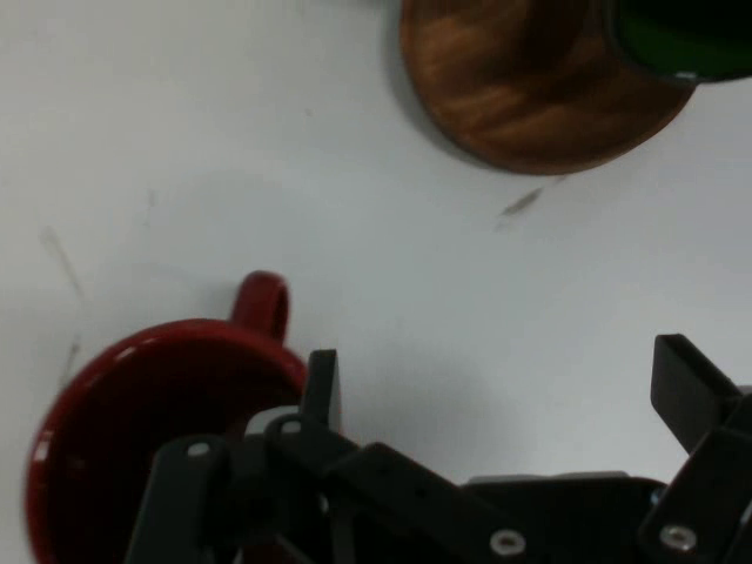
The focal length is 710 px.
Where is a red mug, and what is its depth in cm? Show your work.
Location: (129, 436)
Edge pixels: (28, 533), (288, 294)
Size in the image = √((288 − 28)² + (533 − 294)²) = 353 px
Physical size ≈ 12.5 cm
Distance from the camera = focal length × physical size ÷ size in the image = 710 × 12.5 ÷ 353 = 25.1 cm
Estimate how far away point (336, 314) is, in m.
0.324
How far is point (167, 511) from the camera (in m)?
0.109
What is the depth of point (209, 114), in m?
0.349
